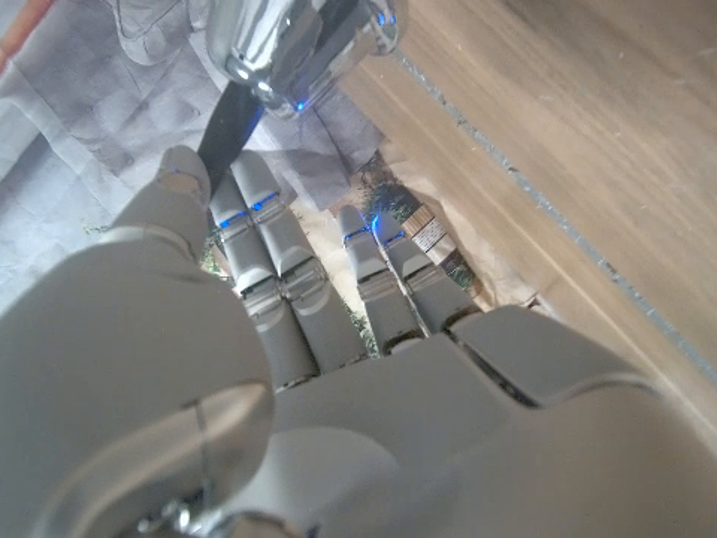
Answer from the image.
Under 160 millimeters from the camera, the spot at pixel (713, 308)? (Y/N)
N
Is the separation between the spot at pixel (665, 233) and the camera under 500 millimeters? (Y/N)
Y
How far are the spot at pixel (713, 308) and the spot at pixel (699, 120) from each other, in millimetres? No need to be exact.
146 millimeters
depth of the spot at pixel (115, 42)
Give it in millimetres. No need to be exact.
594 millimeters
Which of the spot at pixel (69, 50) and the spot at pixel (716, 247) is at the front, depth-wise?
The spot at pixel (716, 247)
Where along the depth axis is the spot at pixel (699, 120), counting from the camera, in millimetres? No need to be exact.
141 millimeters
